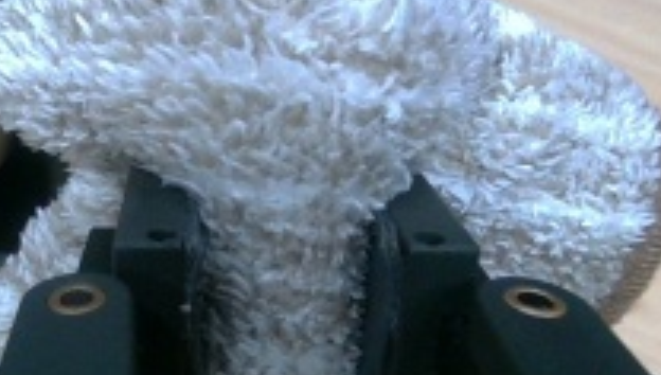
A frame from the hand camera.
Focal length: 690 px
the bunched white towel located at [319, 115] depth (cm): 9
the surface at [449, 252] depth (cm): 8
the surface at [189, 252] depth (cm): 8
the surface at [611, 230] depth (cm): 12
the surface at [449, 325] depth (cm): 8
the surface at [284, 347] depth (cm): 9
